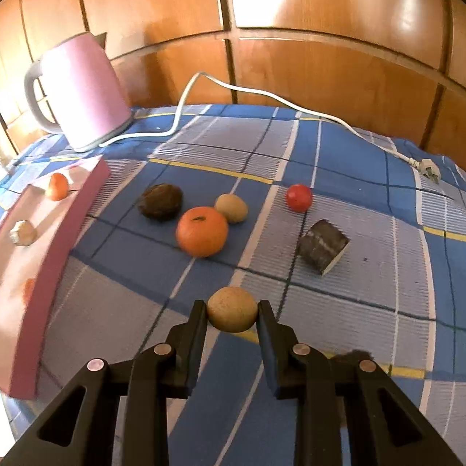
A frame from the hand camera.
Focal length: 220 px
Input: How far should the jaws open to grab the tan ball seen at x=232, y=310 (cm)? Number only.
Output: 2.5
Input: How far should the jaws open to grab the larger smooth orange seen at x=202, y=228 (cm)? Number only.
Output: 3.8
Input: Distance of the red tomato from the lens (cm)? Number only.
Output: 18.6
